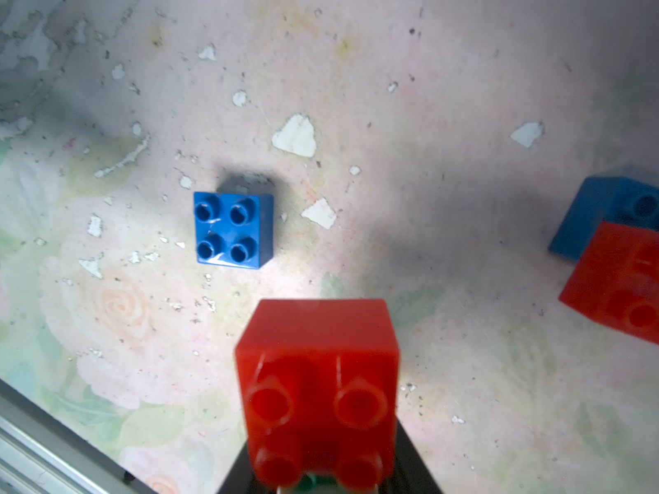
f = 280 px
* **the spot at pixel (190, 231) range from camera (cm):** 15.0
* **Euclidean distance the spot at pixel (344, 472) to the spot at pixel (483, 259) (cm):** 11.0
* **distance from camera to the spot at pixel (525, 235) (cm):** 13.1
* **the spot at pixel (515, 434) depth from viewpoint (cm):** 15.1
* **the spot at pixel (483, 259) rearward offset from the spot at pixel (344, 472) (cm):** 7.5
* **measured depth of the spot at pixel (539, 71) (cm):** 11.8
